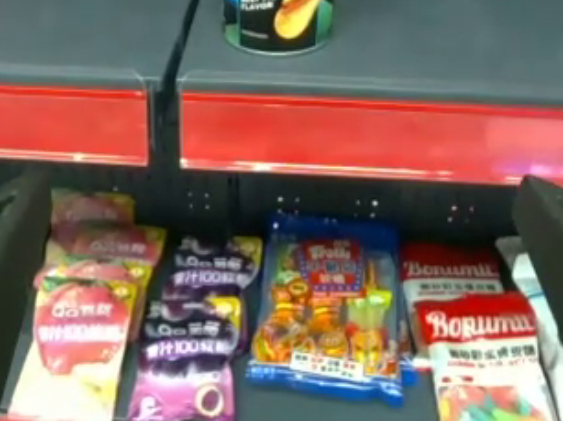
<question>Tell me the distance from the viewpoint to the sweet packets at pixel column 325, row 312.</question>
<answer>I'd say 67.2 cm.</answer>
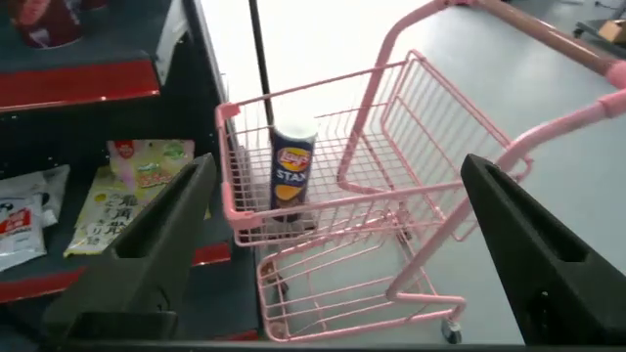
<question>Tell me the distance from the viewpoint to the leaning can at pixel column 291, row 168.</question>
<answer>I'd say 50.7 cm.</answer>
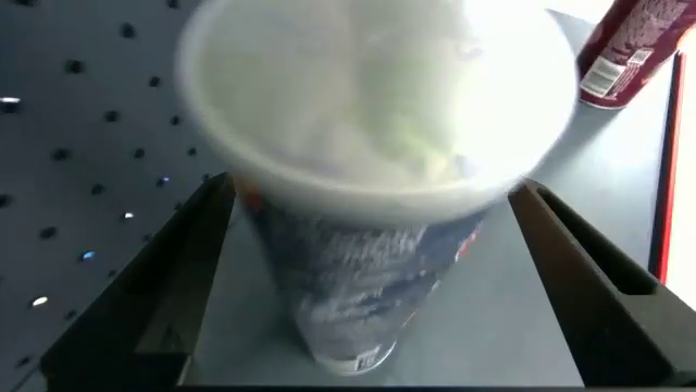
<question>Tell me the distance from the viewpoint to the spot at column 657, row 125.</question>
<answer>I'd say 34.6 cm.</answer>
